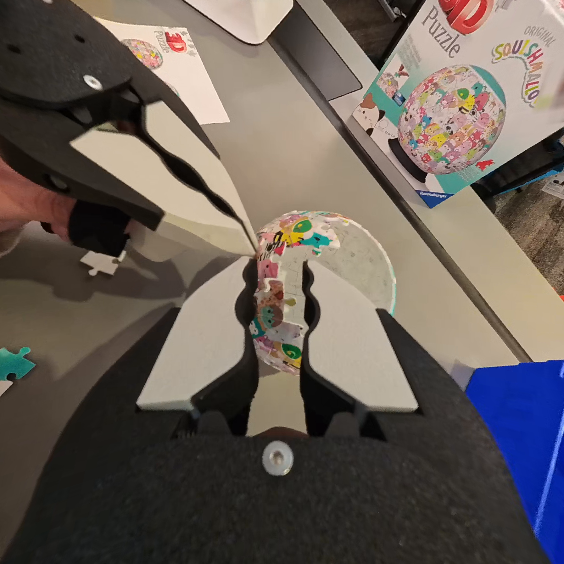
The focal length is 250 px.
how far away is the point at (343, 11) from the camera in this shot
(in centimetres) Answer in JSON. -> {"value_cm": 170}
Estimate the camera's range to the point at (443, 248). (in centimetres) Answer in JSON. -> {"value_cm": 38}
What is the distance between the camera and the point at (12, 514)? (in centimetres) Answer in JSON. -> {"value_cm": 17}
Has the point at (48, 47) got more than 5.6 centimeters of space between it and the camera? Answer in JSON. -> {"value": true}
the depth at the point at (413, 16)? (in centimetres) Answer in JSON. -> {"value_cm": 144}
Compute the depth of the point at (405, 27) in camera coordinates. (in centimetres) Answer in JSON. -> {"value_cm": 144}
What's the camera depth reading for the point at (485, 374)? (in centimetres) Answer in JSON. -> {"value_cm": 31}
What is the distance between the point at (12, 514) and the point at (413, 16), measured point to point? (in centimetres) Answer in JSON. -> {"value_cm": 227}
